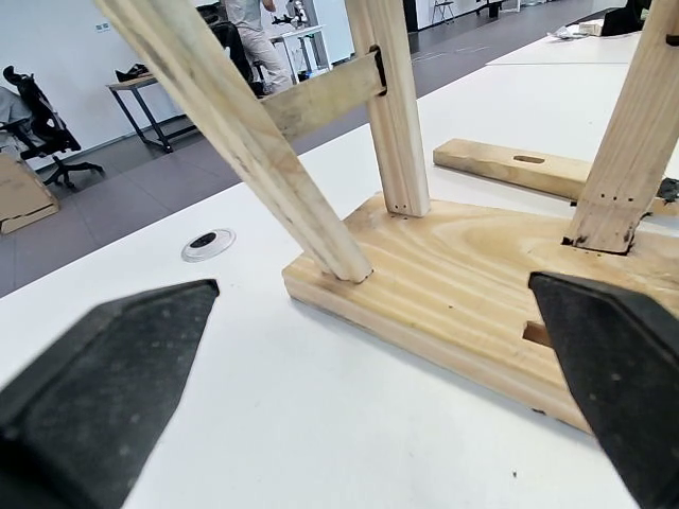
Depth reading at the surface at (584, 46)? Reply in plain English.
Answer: Roughly 70.6 centimeters.
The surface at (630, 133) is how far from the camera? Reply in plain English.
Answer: The surface at (630, 133) sits about 17.8 centimeters away.
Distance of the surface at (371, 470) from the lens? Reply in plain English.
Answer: 16.1 centimeters.
